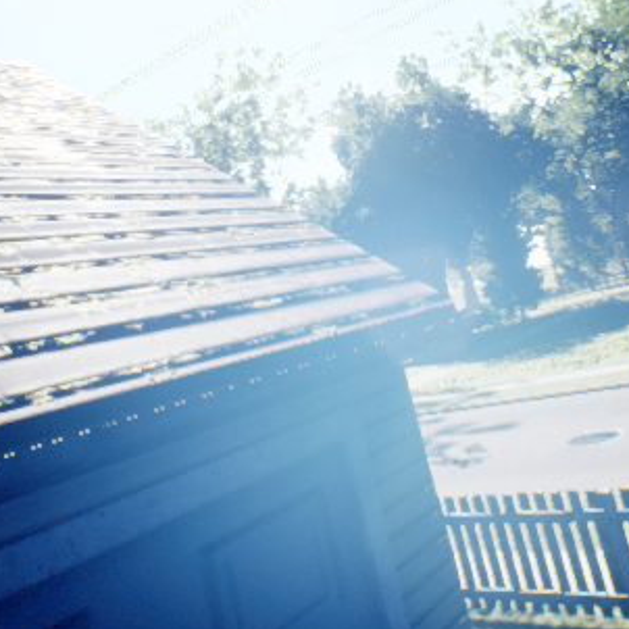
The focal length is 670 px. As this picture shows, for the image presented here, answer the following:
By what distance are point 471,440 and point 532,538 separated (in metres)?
9.86

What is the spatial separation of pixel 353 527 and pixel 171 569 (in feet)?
4.13

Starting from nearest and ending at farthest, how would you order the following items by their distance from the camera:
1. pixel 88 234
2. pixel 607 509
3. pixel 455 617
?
pixel 88 234 < pixel 455 617 < pixel 607 509

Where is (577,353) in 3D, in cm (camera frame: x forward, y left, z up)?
(2852, -1129, -147)

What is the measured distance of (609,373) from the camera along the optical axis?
68.2 ft

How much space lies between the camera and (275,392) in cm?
338

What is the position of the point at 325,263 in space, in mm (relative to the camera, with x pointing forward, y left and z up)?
(5016, -98, 411)

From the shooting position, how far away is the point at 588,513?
7.14m

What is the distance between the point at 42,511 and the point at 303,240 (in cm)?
295

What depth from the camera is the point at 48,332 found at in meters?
3.21

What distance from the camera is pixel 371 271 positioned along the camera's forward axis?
202 inches

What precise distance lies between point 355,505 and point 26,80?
6.55 metres

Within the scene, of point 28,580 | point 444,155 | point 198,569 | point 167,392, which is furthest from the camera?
point 444,155

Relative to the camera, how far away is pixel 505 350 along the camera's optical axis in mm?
37832

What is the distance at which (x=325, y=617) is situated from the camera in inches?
157

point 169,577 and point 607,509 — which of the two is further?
point 607,509

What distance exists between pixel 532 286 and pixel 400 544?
62418 millimetres

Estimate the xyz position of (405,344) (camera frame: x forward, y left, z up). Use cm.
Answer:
(418, -57, -16)

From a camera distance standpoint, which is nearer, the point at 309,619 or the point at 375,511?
the point at 309,619

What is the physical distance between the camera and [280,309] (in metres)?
4.09

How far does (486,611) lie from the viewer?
8238mm

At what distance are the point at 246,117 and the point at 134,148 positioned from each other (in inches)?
1286
